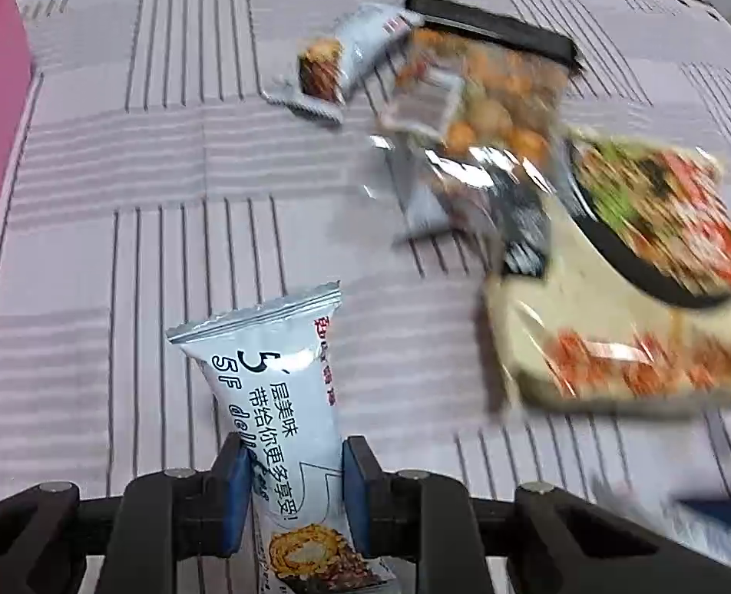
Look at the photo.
Find the depth of the point at [408, 449]. I need it in mm. Number only. -> 213
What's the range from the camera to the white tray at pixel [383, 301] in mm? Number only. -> not in this picture
Point to a white snack bar. -> [277, 410]
